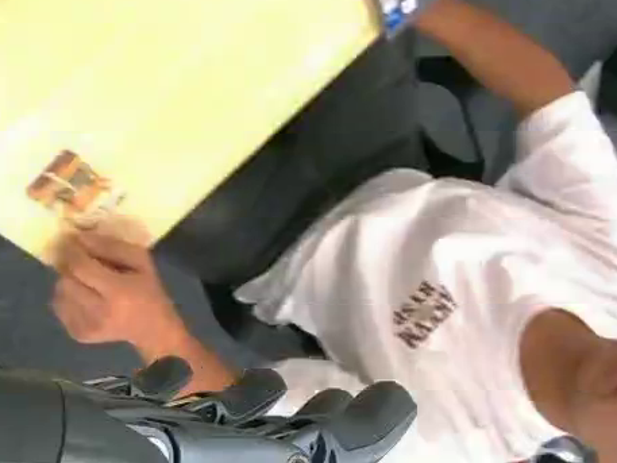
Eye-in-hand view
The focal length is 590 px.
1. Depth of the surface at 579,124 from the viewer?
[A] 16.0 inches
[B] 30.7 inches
B
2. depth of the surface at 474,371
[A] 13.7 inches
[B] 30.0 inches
B
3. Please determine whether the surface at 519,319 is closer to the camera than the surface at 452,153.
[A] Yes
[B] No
A
